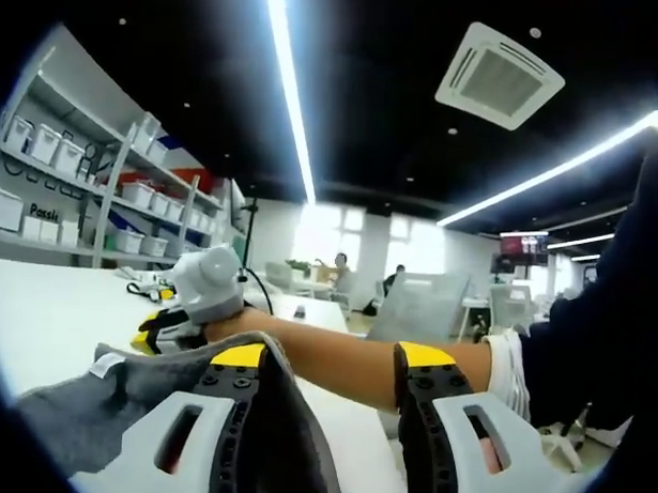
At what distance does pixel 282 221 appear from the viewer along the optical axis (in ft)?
18.13

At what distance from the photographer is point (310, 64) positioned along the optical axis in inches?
67.18

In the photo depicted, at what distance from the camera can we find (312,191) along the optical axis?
482.2 cm

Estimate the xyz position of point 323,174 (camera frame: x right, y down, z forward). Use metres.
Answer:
(-0.105, -1.369, 4.200)

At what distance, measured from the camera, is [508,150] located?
2.13 metres

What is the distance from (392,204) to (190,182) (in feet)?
14.35

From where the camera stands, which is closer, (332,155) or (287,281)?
(287,281)

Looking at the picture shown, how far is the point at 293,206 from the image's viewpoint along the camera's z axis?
18.421 feet

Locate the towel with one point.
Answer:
(104, 402)

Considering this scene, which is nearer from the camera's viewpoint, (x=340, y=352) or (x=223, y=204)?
(x=340, y=352)

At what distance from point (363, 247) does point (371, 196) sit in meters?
1.28

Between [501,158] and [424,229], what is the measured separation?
327.5cm

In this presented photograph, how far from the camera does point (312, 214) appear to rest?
559.9 centimetres

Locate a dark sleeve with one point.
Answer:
(606,343)

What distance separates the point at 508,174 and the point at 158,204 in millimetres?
5062

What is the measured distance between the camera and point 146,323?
22.2 cm

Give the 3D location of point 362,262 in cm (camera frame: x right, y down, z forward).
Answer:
(79.0, 38.2, 538.2)

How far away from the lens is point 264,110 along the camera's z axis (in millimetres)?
2452

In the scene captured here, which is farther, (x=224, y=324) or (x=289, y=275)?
(x=289, y=275)

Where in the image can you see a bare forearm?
[349, 358]
